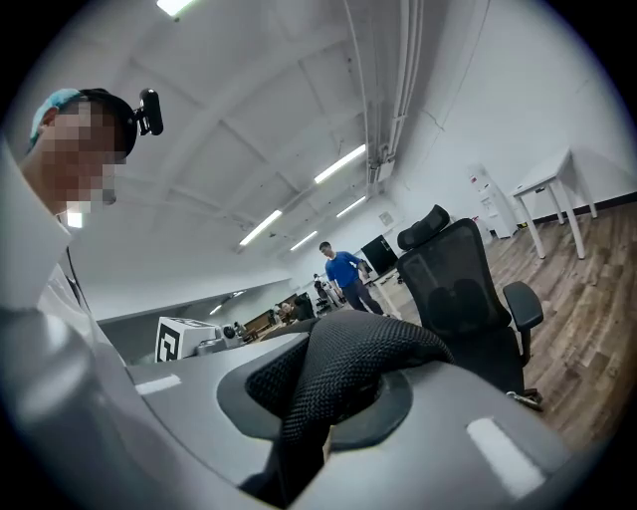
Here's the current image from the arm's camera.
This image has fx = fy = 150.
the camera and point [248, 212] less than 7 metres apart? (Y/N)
Y

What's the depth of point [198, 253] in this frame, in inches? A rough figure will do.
131 inches

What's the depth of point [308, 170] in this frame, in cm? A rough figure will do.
358 centimetres

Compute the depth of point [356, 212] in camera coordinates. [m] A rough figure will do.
5.99 metres

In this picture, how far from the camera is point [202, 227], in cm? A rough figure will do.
318 centimetres

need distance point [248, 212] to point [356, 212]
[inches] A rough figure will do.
165 inches

